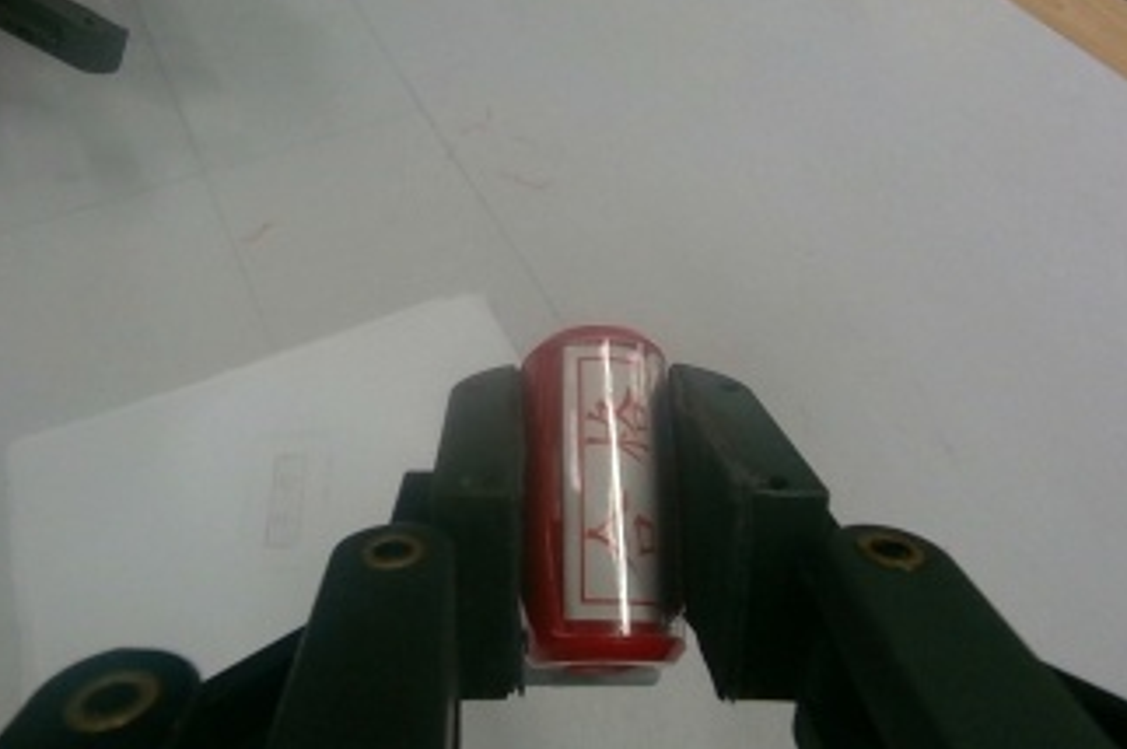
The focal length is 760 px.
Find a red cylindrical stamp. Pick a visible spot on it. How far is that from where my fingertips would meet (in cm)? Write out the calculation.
Where the fingertips would meet: at (587, 431), depth ≈ 11.2 cm
Red cylindrical stamp: at (596, 589), depth ≈ 8.7 cm
Ahead = object depth - fingertip depth = 8.7 - 11.2 = -2.5 cm
Right of the fingertips ≈ -0.1 cm
Down from the fingertips ≈ 1.7 cm
Straight-line distance = √(ahead² + right² + down²) = √((-2.5)² + (-0.1)² + 1.7²) = 3.0 cm
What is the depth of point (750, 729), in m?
0.193
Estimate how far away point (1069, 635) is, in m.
0.208
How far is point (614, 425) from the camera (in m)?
0.096
